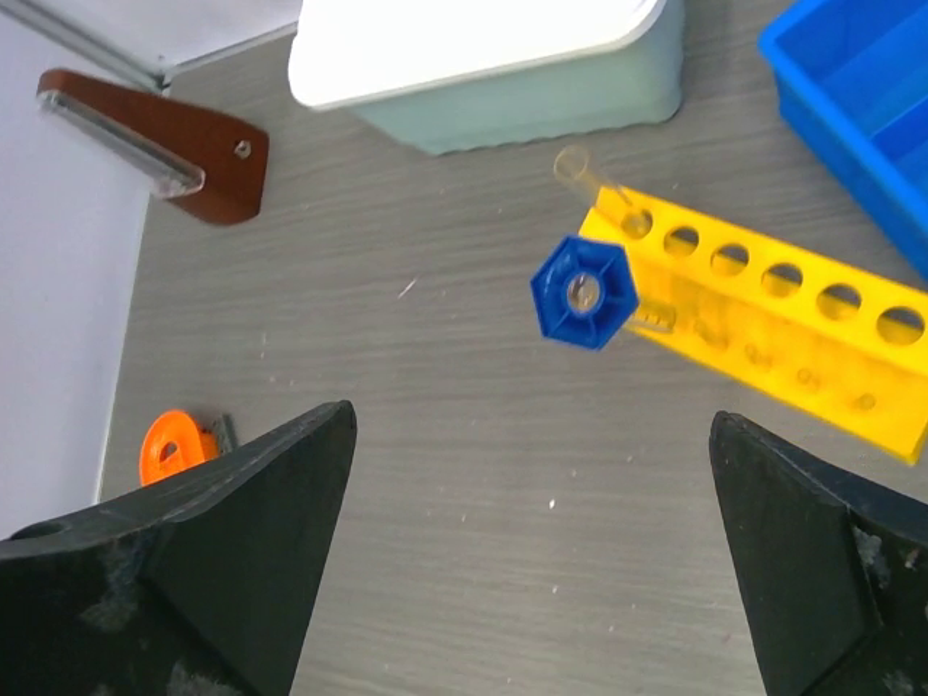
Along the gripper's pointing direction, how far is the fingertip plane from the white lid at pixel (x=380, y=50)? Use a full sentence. To be level with the white lid at pixel (x=380, y=50), the gripper must still advance 36.1cm.
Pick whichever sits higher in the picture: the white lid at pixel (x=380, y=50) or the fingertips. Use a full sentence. The white lid at pixel (x=380, y=50) is higher in the picture.
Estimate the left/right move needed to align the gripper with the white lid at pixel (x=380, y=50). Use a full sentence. The left/right displacement of the white lid at pixel (x=380, y=50) relative to the tool tip is 11.1cm left.
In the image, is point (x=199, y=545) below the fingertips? Yes.
